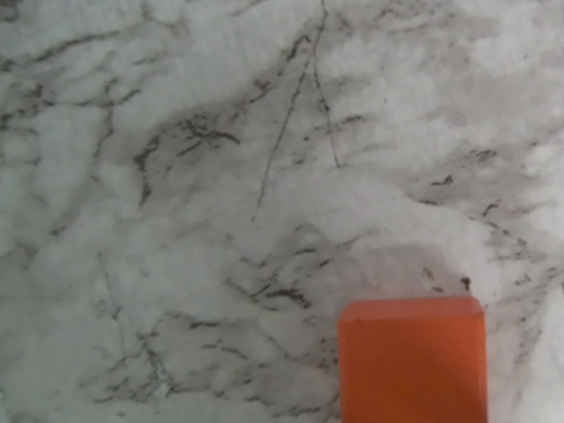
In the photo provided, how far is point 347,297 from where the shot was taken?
10.6cm

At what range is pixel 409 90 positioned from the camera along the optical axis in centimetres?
9.9

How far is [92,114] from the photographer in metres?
0.121

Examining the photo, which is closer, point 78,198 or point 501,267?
point 501,267

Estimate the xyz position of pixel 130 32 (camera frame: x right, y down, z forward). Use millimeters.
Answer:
(-32, -38, 117)

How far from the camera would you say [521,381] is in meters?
0.095

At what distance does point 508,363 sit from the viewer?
0.096m

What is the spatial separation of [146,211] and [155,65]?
0.102ft

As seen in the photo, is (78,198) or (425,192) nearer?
(425,192)

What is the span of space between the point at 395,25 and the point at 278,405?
0.086 metres

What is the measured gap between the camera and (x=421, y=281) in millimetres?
101

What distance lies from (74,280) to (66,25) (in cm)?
5.5

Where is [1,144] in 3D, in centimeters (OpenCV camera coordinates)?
(-6.1, -1.5, 12.8)

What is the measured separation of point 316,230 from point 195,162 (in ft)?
0.103

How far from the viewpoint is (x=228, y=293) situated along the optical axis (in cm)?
11.4

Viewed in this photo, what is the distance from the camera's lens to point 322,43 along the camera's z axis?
0.104m

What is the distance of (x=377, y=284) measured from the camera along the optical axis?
0.340 ft

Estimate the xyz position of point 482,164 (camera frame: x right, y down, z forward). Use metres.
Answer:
(0.045, -0.010, 0.095)

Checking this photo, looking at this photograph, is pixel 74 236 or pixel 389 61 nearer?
pixel 389 61

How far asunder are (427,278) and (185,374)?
0.197ft

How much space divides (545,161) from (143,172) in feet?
0.301
